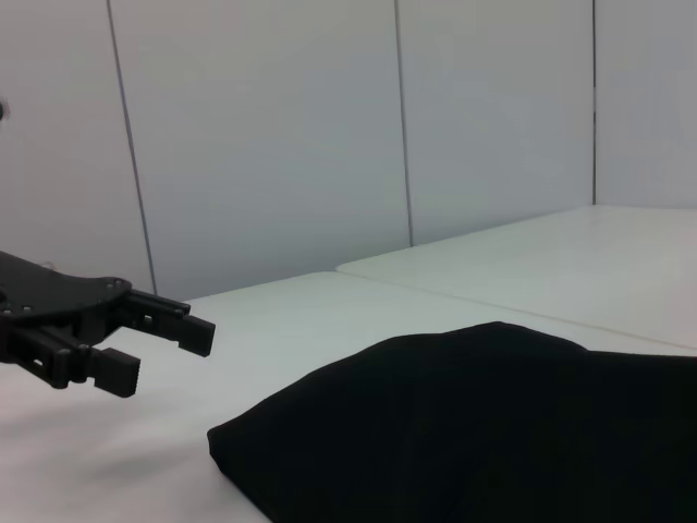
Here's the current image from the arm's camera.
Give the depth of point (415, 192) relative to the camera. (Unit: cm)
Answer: 103.3 cm
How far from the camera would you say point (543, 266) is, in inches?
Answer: 31.7 in
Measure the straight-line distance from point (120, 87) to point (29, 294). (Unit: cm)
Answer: 50.3 cm
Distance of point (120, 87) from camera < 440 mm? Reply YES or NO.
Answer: NO
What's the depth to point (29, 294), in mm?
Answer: 386 mm
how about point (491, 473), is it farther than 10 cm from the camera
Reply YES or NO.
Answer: YES
